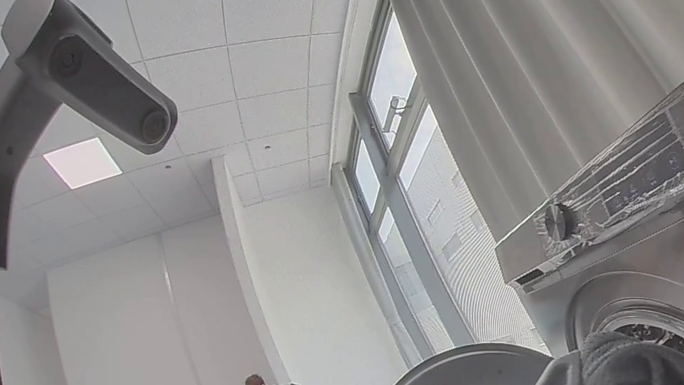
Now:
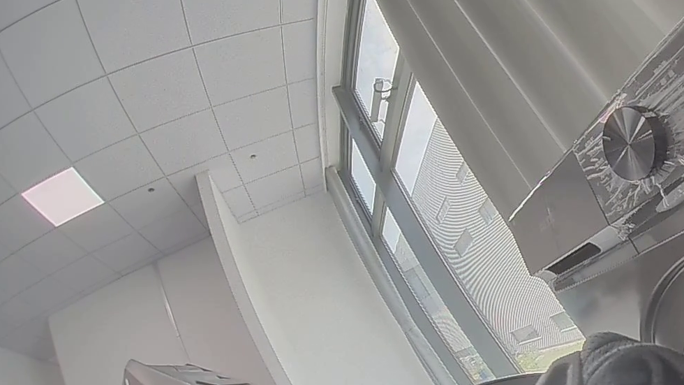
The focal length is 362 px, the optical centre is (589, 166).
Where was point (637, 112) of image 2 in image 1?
[560, 208]
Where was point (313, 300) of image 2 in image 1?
[307, 287]
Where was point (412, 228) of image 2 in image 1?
[409, 229]
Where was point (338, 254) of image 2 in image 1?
[336, 247]
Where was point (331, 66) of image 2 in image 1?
[351, 74]
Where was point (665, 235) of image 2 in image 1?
[574, 270]
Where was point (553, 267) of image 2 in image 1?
[518, 280]
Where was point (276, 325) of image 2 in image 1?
[271, 306]
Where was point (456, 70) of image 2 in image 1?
[466, 114]
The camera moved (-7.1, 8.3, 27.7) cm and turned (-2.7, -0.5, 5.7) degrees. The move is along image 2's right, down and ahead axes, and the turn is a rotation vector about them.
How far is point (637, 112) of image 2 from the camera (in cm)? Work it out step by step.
Match in image 1: (560, 208)
Lens distortion: small
Corrected for the turn = (560, 208) rotated by (2.7, 0.5, -5.7) degrees = (567, 193)
Parallax in y = 193 - 112 = 81 px
Pixels from centre = 193 - 166 = 27 px
Depth = (focal length * move down - pixels from centre * move ahead) / parallax = (362 * 8.3 - 27 * 27.7) / 81 = (3004.6 - 747.9) / 81 = 2256.7 / 81 = 27.9 cm
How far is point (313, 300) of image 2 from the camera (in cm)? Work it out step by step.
Match in image 1: (307, 287)
Lens distortion: too large to triangulate
Estimated depth: about 279.7 cm
